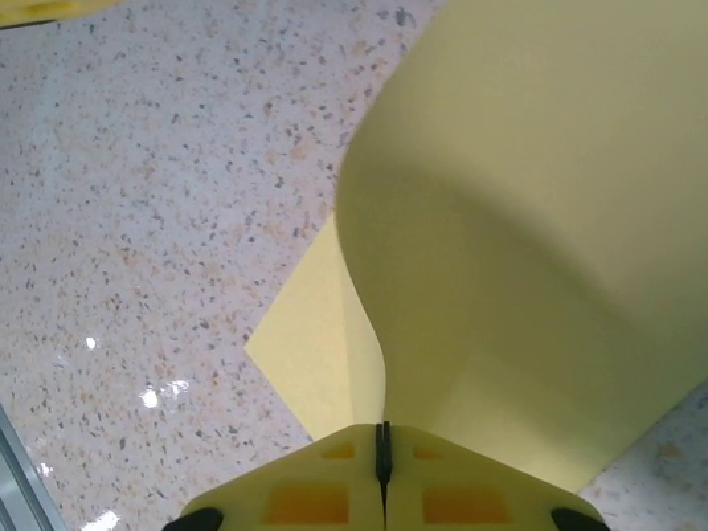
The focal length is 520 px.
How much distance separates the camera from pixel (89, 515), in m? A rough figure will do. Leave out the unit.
0.23
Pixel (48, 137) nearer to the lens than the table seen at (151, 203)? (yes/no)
No
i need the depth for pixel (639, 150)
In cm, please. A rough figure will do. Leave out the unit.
11
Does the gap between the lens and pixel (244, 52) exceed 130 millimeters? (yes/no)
Yes
